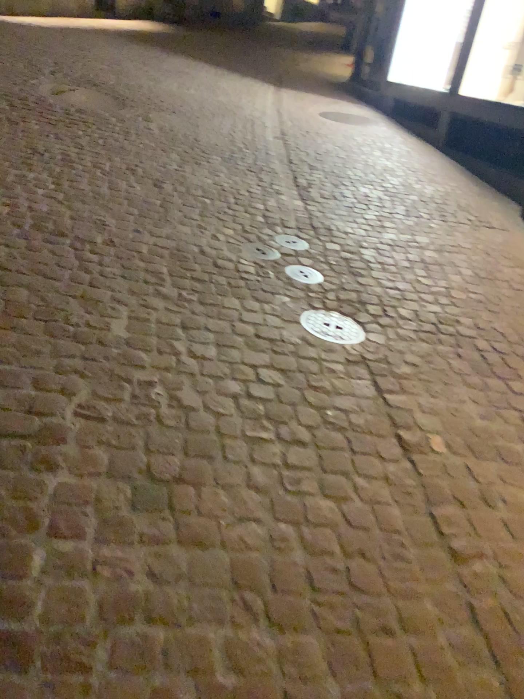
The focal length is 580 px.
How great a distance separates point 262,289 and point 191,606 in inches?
66.9

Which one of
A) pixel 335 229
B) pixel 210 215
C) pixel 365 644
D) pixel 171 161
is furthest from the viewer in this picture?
pixel 171 161

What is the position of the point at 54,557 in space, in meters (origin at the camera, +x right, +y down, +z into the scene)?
(-0.48, 0.50, 1.34)

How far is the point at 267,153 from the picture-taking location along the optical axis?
498cm

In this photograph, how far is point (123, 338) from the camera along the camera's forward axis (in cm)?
214

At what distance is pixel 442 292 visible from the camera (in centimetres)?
318

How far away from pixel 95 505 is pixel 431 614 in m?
0.89

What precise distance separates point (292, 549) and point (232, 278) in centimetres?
155

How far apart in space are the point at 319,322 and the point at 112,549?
150 centimetres

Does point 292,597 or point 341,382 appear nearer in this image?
point 292,597

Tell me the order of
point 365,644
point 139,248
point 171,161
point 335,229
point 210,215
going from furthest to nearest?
point 171,161 → point 335,229 → point 210,215 → point 139,248 → point 365,644

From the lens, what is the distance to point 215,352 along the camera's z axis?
7.26ft

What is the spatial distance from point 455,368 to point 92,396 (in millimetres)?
1531

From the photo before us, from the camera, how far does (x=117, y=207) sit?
10.3 feet

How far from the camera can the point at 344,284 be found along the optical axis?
9.98 ft

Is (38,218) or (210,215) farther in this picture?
(210,215)

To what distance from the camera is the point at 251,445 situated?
1.81 metres

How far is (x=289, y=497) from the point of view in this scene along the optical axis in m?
1.66

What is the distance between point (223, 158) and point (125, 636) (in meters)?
3.86

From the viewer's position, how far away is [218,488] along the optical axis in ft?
5.35

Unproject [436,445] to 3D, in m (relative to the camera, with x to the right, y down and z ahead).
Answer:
(0.61, 0.36, 2.01)

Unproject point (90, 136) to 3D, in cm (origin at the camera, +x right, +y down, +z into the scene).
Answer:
(-122, -146, 412)

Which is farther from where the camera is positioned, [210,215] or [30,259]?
[210,215]
